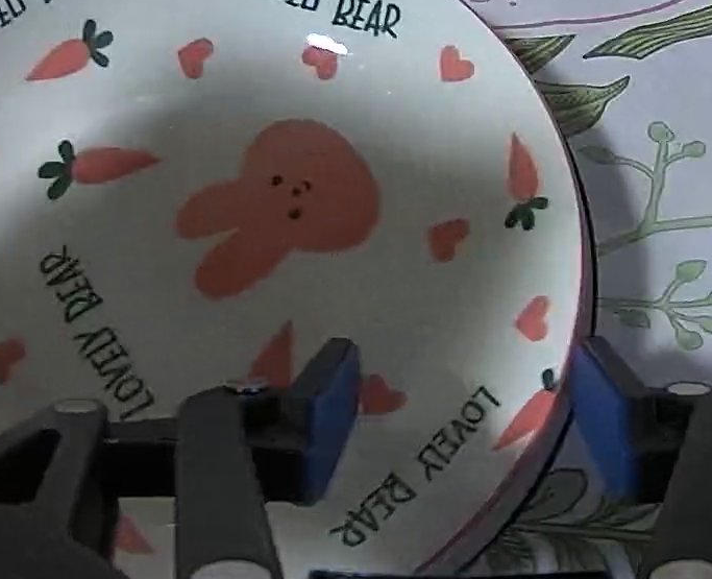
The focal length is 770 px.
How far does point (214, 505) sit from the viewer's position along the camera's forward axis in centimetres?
7.5

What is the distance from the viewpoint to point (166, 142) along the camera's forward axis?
211 mm

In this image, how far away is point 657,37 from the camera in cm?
24.6

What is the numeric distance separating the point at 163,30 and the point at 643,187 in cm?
15.4

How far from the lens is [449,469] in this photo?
0.165 m

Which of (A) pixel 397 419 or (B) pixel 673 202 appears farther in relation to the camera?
(B) pixel 673 202

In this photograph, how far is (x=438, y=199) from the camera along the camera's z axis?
0.654 ft

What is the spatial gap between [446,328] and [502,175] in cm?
4.1

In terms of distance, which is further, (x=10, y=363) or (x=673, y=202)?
(x=673, y=202)

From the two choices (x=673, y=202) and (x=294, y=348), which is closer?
(x=294, y=348)

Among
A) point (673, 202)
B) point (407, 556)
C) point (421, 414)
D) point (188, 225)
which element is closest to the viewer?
point (407, 556)

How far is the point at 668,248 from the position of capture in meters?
0.218

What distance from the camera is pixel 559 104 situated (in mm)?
236

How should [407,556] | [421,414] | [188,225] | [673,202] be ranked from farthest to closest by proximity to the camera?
[673,202] → [188,225] → [421,414] → [407,556]

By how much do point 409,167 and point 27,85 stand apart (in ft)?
0.383

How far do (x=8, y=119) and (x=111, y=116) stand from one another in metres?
0.032

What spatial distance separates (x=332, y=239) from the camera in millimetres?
200

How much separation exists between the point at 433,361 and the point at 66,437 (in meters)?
0.110

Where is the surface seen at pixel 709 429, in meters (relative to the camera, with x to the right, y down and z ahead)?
(0.041, 0.018, 0.085)

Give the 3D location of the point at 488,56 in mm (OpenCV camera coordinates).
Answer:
(34, -61, 194)

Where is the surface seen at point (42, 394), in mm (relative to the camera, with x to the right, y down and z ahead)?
(-80, 28, 186)

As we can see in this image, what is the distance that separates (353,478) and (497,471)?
36 millimetres

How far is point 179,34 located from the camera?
0.220m
